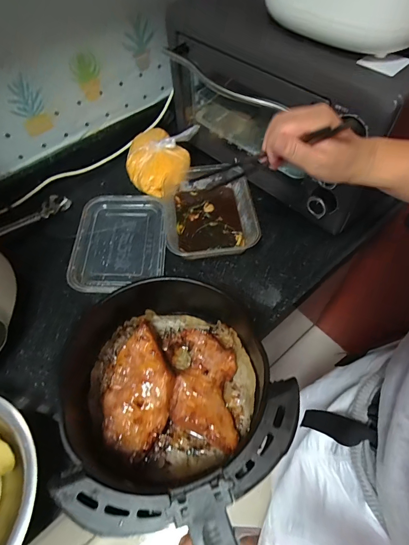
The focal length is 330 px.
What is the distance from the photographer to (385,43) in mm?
387

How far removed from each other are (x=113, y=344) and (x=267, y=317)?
0.235 m

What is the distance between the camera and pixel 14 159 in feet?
2.074

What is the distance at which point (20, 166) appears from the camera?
0.645 metres

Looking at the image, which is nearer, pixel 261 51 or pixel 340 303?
pixel 261 51

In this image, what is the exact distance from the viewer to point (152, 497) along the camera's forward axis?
289 millimetres

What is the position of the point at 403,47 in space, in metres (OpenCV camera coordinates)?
(0.239, -0.271, 0.394)

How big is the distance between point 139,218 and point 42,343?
0.905 ft

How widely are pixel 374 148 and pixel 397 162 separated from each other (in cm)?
2.8

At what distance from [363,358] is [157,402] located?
0.309m

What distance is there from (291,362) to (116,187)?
1.163m

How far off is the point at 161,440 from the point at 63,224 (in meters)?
0.431

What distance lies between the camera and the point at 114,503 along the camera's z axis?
288 mm

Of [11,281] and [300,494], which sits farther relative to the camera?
[300,494]

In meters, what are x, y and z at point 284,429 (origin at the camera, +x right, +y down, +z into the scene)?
(0.076, 0.149, 0.309)

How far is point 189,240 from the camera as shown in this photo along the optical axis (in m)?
0.587

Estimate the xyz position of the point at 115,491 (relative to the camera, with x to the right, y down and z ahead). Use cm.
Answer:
(-8.0, 19.7, 29.4)

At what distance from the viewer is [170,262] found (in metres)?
0.574

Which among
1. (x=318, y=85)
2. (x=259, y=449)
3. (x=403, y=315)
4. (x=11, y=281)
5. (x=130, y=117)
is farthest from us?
(x=403, y=315)

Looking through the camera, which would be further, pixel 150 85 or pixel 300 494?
pixel 150 85

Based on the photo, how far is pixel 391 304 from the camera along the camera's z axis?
1200mm

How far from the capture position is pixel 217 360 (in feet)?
1.418

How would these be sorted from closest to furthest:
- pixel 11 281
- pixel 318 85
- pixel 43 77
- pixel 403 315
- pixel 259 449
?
1. pixel 259 449
2. pixel 318 85
3. pixel 11 281
4. pixel 43 77
5. pixel 403 315
